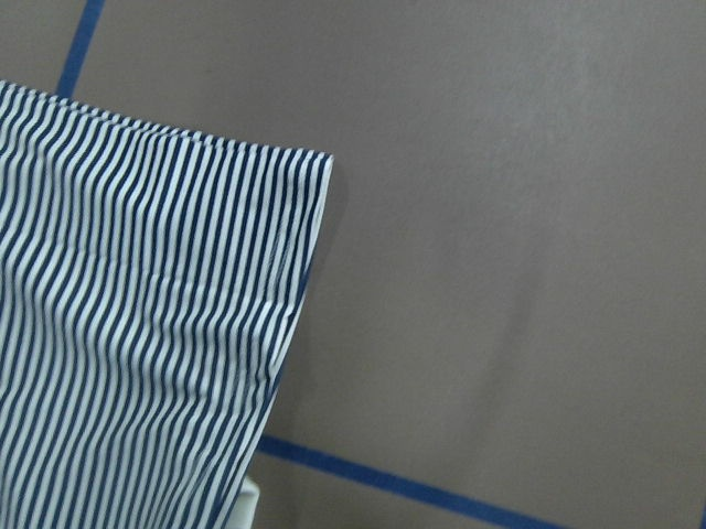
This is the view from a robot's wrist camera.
What distance separates the spot at pixel (104,341) from the camera?
(A) 26 centimetres (B) 3 centimetres (C) 6 centimetres (D) 12 centimetres
A
How much distance lies between the spot at pixel (597,465) and the spot at pixel (55,236), point to point?
(A) 16 centimetres (B) 4 centimetres (C) 8 centimetres (D) 31 centimetres
D
Please report the distance between the lens and the spot at pixel (553,20).
(A) 28 centimetres (B) 13 centimetres
A
Say whether the spot at pixel (113,35) is located less than 69 centimetres from the camera that shot this.
(A) Yes (B) No
A
Determine whether the spot at pixel (68,375) is located at a distance greater than 20 centimetres from the camera.
(A) No (B) Yes
B
Depth reading at the spot at pixel (461,366)?
(A) 27 centimetres (B) 52 centimetres
A
The spot at pixel (597,465) is how far from the camera?
(A) 15 centimetres (B) 26 centimetres (C) 47 centimetres
B
How much distance separates the camera from the spot at pixel (55,236)?
(A) 39 centimetres (B) 19 centimetres (C) 27 centimetres (D) 56 centimetres
C
